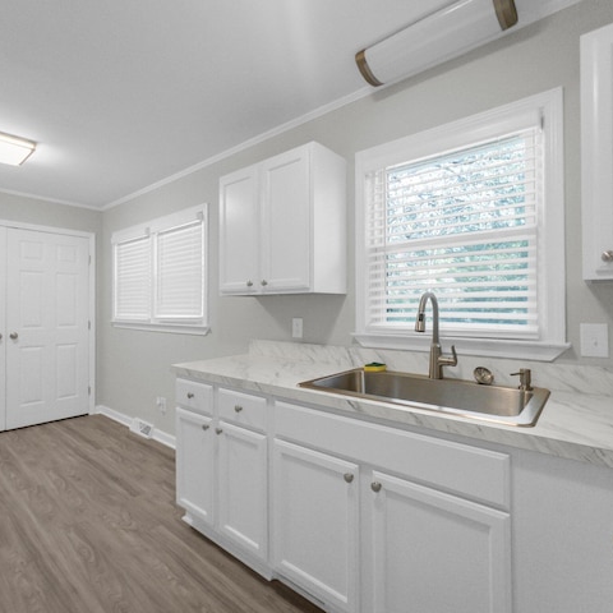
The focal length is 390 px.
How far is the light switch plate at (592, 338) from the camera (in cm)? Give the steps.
Opposite edges: (594, 323), (594, 357)
Physical size ≈ 13.4 cm
Size in the image = 357 − 323 = 34 px
Distance = focal length × physical size / size in the image = 390 × 13.4 / 34 = 153.7 cm
